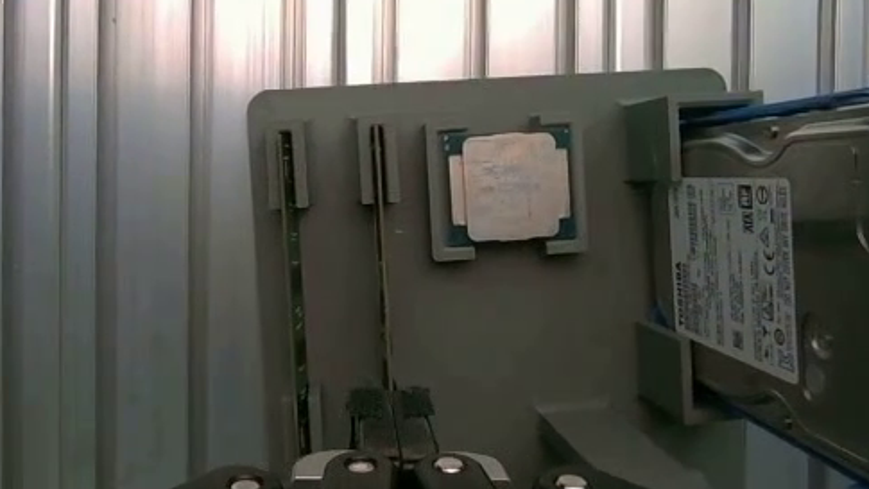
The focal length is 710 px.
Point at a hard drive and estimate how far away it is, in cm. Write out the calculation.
Pixel: (796, 212)
Endpoints: (792, 115), (792, 441)
Span in pixels = 441 − 115 = 326 px
True span ≈ 10.1 cm
Depth = focal length × true span ÷ span in pixels = 710 × 10.1 ÷ 326 = 22.0 cm
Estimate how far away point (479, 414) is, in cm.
30.0
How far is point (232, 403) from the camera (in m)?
0.303
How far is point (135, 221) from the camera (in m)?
0.302
